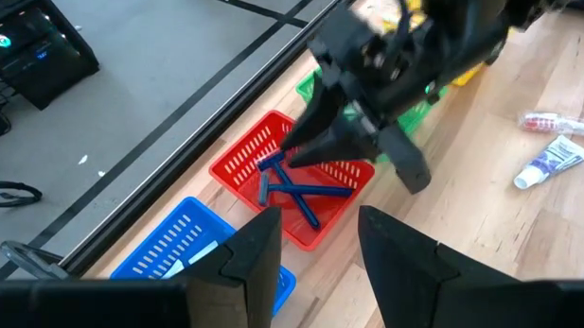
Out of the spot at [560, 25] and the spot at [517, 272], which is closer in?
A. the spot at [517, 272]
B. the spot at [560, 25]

A

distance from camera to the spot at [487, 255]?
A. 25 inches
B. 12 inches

B

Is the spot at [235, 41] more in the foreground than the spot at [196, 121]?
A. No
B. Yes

A

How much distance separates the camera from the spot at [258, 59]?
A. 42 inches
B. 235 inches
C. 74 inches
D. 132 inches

C

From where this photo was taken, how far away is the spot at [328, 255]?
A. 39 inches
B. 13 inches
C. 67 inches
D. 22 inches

B

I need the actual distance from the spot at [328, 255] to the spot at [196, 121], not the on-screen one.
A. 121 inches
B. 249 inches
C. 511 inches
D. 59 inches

D

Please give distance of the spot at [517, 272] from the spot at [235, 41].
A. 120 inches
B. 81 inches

B

